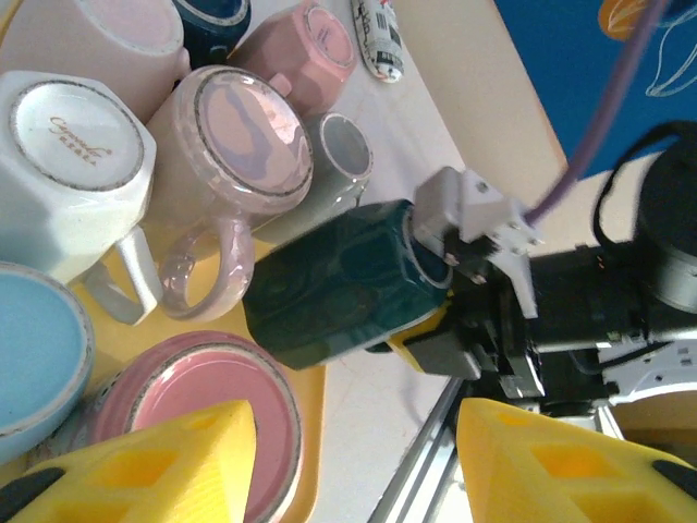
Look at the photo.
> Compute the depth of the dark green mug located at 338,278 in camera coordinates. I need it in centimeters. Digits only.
23.3
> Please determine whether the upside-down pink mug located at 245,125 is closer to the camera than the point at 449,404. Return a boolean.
true
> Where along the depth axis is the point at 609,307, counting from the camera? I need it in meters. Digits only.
0.219
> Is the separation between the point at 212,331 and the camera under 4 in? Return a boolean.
false
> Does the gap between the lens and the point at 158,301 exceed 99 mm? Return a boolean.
true
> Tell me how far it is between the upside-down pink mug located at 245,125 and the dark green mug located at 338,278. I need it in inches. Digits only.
3.7
